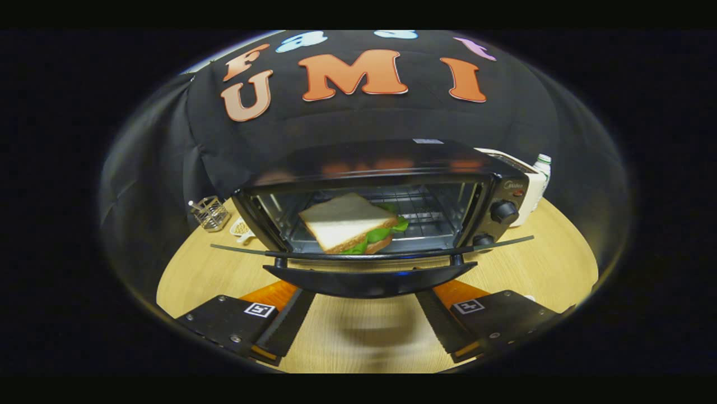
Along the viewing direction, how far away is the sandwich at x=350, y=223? 25.1 cm.
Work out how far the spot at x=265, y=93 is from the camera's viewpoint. 44.4 cm.
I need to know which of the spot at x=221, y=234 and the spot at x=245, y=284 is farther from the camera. The spot at x=221, y=234.
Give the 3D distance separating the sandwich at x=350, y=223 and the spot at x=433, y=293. 17.0 cm.
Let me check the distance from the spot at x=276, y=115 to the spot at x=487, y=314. 71.3 cm.
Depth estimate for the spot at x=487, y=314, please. 5.9 cm.
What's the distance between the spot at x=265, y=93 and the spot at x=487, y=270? 82.2 cm.
